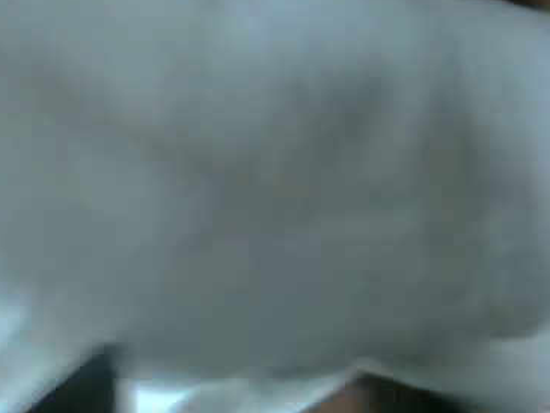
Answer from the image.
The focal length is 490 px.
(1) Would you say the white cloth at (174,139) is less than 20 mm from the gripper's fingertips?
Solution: No
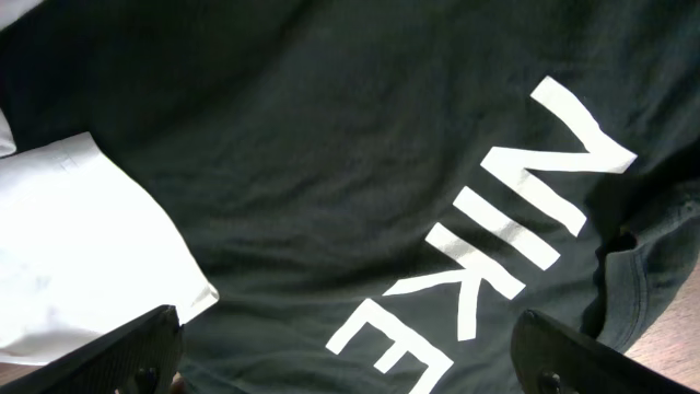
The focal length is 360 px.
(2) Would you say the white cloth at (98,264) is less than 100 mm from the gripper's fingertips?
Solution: No
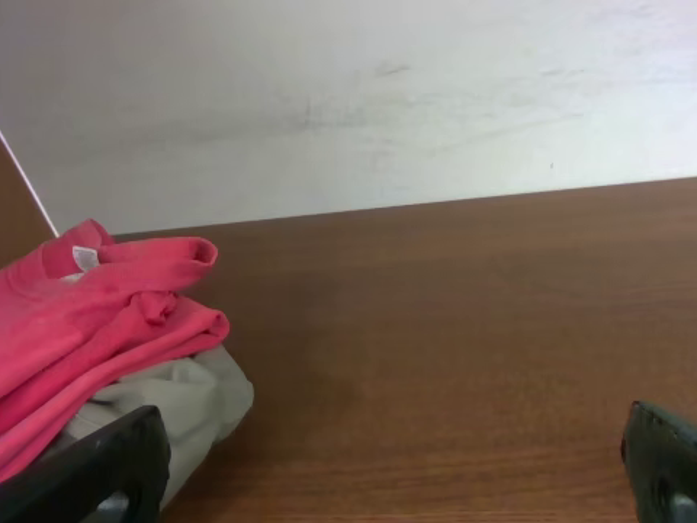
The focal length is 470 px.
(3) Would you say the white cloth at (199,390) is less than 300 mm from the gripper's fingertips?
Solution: Yes
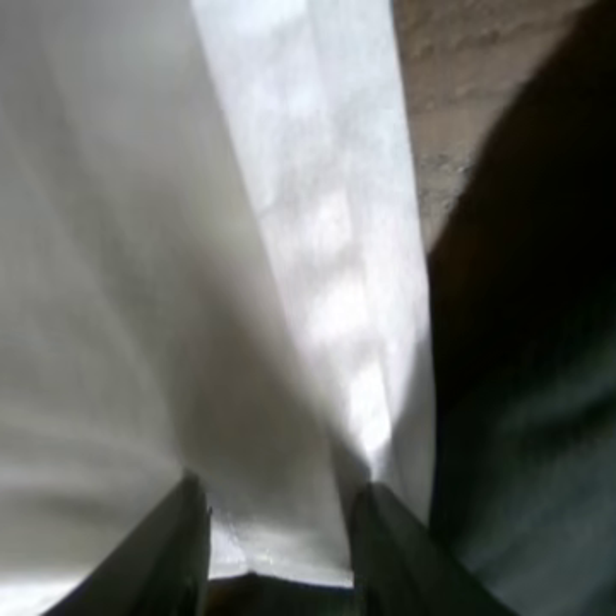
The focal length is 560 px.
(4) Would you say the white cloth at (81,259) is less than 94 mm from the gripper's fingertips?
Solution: Yes
